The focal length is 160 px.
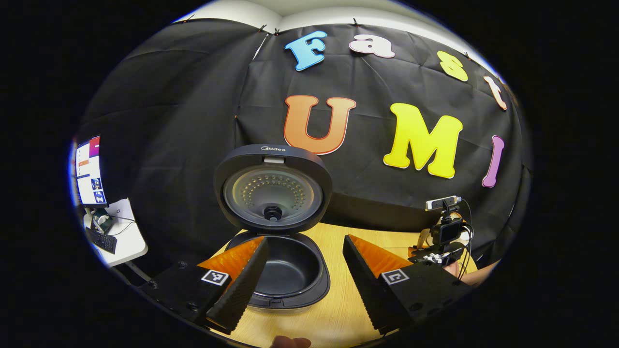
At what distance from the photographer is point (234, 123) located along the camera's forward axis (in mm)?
668

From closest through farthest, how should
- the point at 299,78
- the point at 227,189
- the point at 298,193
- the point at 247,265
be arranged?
the point at 247,265
the point at 227,189
the point at 298,193
the point at 299,78

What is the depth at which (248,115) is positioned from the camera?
650 mm

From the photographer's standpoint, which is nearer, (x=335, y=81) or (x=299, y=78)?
(x=335, y=81)

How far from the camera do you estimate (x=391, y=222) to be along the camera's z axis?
57.7 centimetres

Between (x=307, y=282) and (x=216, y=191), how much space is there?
0.294 m

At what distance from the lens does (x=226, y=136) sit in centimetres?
65.4

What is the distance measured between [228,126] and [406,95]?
809 mm

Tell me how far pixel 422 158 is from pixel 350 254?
1.771 feet

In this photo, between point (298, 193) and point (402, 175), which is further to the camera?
point (402, 175)

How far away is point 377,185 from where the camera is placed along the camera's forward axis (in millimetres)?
542

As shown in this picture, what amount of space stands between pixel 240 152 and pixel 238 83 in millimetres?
704

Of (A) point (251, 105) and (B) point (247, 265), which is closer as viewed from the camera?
(B) point (247, 265)

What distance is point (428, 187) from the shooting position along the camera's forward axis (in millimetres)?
470

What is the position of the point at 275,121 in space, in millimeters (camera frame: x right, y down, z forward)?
(-146, -280, 637)

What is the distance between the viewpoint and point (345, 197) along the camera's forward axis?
59.2 cm

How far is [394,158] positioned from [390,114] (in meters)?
0.189

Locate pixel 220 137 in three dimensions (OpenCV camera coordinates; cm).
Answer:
(-42.6, -20.9, 63.6)

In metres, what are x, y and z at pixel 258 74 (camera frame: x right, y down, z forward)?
(-0.266, -0.615, 0.613)

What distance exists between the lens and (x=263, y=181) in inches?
9.62

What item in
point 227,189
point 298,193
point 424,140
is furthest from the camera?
point 424,140

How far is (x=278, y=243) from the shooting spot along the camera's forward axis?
0.330 meters

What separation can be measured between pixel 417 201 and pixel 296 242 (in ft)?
1.653
